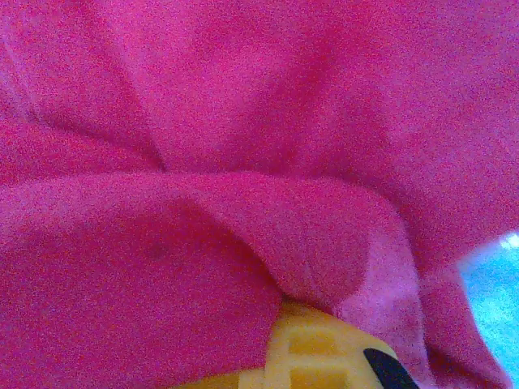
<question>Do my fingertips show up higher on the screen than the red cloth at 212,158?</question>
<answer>no</answer>
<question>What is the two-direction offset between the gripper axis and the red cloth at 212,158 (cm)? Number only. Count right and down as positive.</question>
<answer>(-1.5, -4.2)</answer>
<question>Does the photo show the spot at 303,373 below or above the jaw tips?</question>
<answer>below</answer>
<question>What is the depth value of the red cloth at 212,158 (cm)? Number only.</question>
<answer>9.4</answer>
